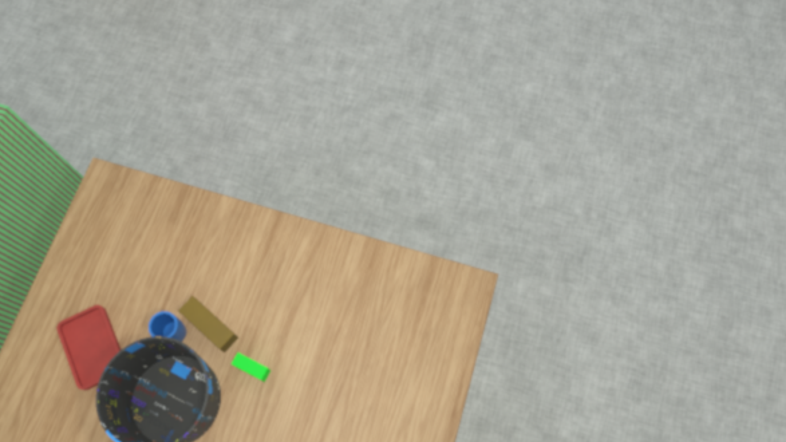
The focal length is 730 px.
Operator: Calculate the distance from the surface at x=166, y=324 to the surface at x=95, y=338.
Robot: about 11.5 cm
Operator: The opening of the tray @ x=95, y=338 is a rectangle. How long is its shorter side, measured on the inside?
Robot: about 6.8 cm
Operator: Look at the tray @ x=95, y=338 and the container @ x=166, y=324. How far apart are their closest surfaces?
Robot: about 6.6 cm
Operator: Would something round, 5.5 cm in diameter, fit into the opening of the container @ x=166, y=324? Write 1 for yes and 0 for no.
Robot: 0
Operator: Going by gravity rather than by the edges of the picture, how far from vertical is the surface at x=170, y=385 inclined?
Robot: about 90 degrees
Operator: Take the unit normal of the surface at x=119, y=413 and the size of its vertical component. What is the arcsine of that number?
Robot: about 5 degrees
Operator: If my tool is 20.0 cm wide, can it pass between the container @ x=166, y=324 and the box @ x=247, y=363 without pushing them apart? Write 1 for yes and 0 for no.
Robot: 0
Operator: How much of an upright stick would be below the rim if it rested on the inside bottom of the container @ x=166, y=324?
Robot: about 5.7 cm
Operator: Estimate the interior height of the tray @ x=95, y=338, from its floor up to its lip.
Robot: about 0.9 cm
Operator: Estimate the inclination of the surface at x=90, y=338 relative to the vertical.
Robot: about 90 degrees
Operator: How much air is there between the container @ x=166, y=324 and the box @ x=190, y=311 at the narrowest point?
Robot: about 0.8 cm
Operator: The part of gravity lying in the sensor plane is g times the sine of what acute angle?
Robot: about 19 degrees
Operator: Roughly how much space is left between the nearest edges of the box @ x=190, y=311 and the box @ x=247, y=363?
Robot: about 2.3 cm
